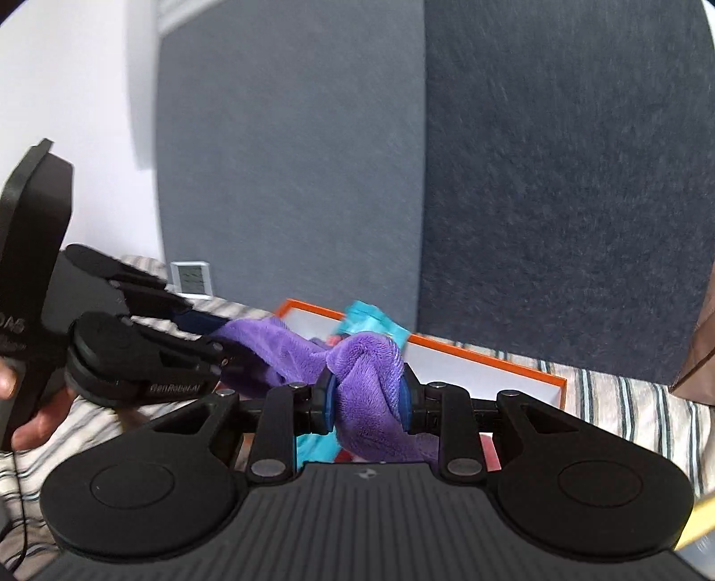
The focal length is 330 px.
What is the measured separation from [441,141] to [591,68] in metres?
0.20

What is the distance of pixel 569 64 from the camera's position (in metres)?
0.25

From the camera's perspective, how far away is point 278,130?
0.42m

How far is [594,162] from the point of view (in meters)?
0.28

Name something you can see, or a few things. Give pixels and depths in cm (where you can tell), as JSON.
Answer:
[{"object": "striped bed", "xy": [635, 407], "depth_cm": 30.1}, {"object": "box", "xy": [492, 362]}]

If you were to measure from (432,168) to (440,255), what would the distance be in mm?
101

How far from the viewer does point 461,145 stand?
13.16 inches

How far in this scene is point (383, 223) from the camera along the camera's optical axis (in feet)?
1.29

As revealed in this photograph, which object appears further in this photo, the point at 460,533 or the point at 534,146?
the point at 534,146

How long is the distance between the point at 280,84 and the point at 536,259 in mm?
402

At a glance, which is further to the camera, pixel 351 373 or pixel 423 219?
pixel 423 219

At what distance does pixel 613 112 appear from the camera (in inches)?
9.68

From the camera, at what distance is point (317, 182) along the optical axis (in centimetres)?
41.5

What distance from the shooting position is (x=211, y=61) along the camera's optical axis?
0.43 m

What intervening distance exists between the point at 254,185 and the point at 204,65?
26.2cm

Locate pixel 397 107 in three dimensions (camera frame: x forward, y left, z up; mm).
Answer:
(346, -37, 210)

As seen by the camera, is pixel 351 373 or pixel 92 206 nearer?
pixel 351 373

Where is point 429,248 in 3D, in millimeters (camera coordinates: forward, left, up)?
(384, -74, 48)
